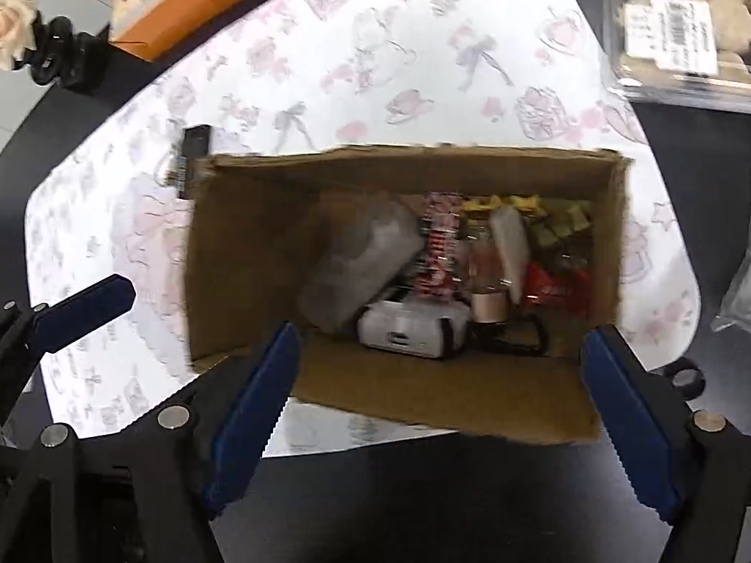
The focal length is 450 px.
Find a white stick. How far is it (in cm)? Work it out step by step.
Pixel: (507, 240)
Opposite edges: (502, 206), (522, 295)
Apparent span = √((522 − 502)² + (295 − 206)²) = 91 px
True span ≈ 5.6 cm
Depth = focal length × true span ÷ apparent span = 450 × 5.6 ÷ 91 = 27.7 cm
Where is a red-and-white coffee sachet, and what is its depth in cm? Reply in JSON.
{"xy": [441, 251], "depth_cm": 27.9}
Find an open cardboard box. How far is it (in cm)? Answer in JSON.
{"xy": [247, 258], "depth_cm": 24.0}
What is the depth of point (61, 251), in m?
0.453
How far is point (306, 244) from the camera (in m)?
0.294
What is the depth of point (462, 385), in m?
0.214
